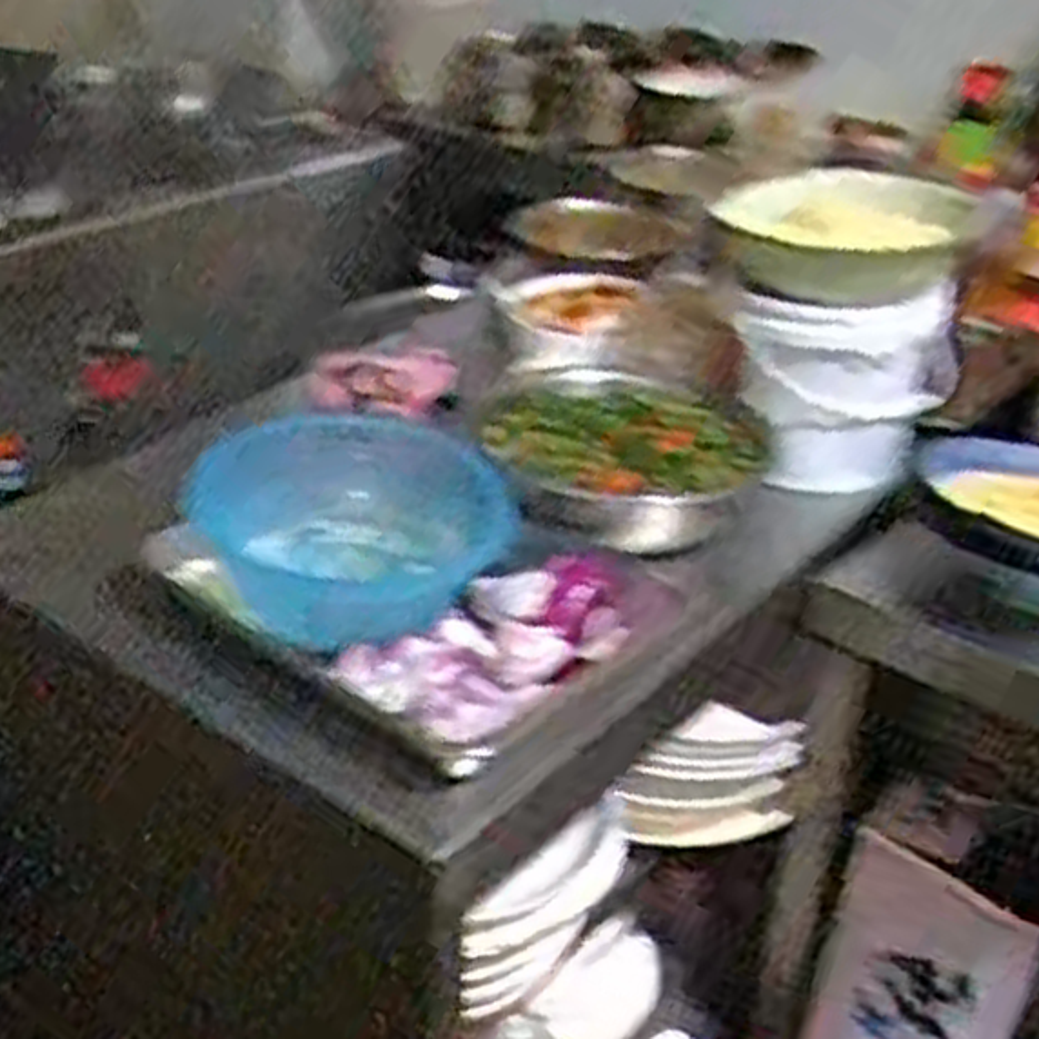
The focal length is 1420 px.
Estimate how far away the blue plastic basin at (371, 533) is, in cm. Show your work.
Opposite edges: (180, 517), (521, 517)
True span ≈ 29.3 cm
Span in the image = 521 - 180 = 341 px
Depth = focal length · true span / span in the image = 1420 · 29.3 / 341 = 122.0 cm
